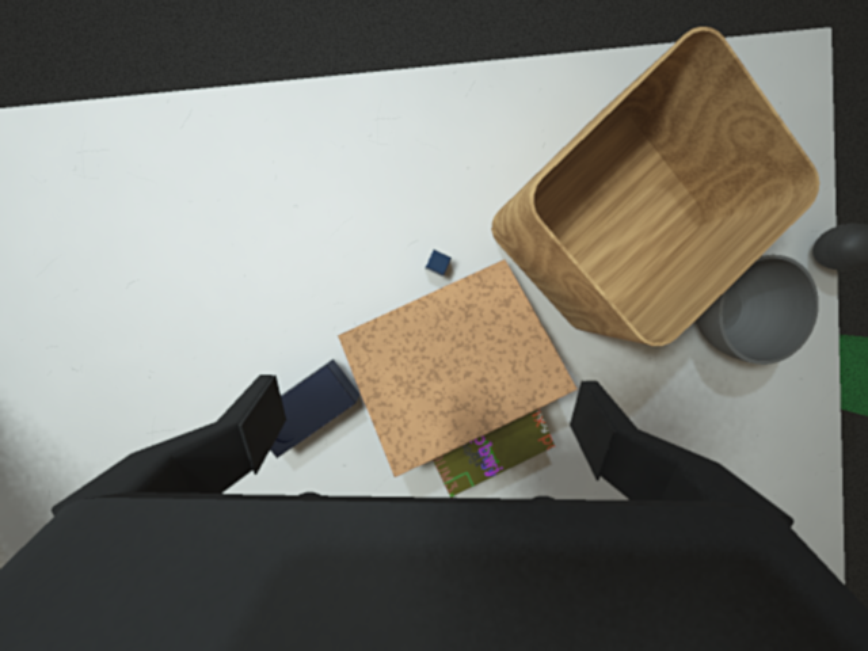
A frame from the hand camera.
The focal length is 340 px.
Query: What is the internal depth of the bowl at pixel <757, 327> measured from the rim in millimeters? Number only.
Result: 45
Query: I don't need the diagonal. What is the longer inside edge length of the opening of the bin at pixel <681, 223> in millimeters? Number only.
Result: 162
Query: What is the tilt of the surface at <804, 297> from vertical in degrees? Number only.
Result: 4
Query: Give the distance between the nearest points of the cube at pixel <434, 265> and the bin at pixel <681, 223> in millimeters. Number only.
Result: 44
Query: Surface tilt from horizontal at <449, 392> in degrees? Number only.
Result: 20
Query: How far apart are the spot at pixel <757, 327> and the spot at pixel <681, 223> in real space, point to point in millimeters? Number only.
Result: 123
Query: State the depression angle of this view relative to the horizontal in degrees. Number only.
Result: 82
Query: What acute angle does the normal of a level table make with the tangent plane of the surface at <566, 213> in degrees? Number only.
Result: 90
